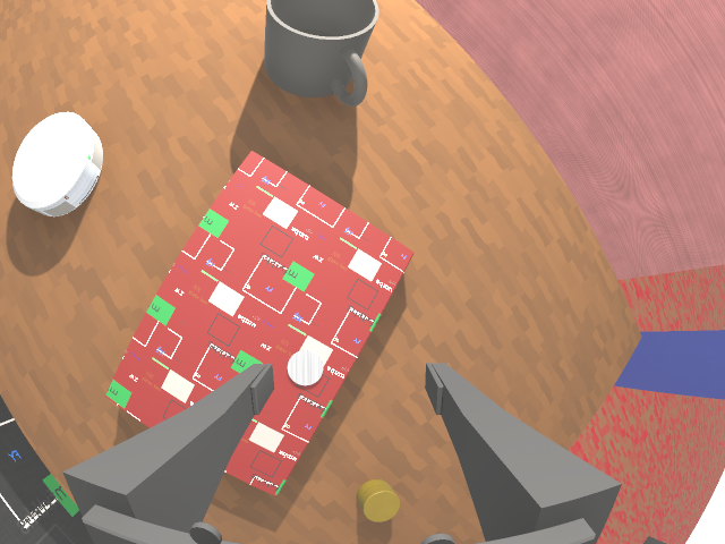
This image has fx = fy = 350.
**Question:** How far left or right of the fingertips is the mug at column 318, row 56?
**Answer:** The off-center distance of the mug at column 318, row 56 from the gripper centerline is 2.7 centimeters left.

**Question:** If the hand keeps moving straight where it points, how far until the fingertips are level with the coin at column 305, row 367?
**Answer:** The along-axis distance from the fingertips to the coin at column 305, row 367 works out to 7.9 centimeters.

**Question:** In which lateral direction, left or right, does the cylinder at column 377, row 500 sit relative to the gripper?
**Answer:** To line up with the cylinder at column 377, row 500, the gripper must shift right.

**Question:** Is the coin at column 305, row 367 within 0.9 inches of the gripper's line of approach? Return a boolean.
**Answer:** False

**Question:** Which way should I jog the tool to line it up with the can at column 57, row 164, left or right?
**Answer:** Relative to my fingers, the can at column 57, row 164 is on my left.

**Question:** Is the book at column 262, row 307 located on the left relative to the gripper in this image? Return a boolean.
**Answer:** True

